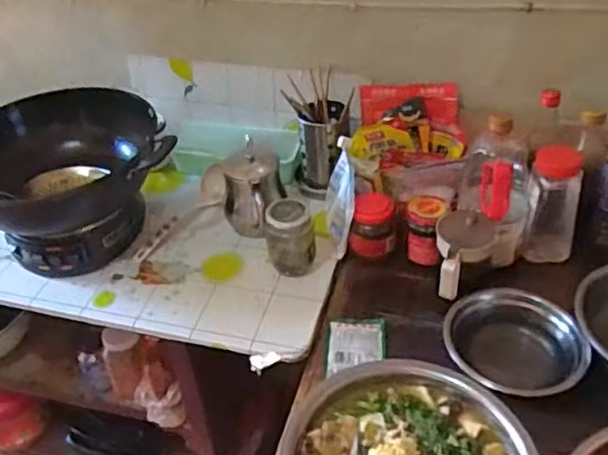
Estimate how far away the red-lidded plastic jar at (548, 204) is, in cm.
102.2
